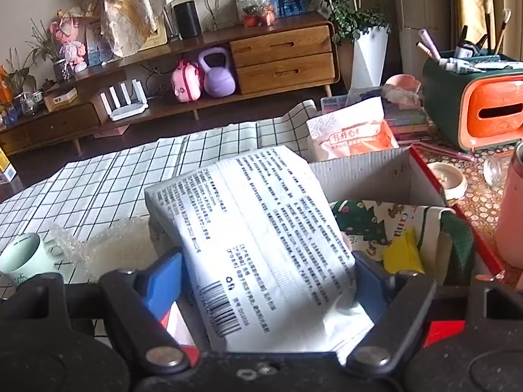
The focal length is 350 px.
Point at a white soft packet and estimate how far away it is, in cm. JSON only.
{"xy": [270, 263], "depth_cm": 12.2}
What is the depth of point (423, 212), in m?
0.312
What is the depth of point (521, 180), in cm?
27.7
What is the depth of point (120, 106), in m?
1.932
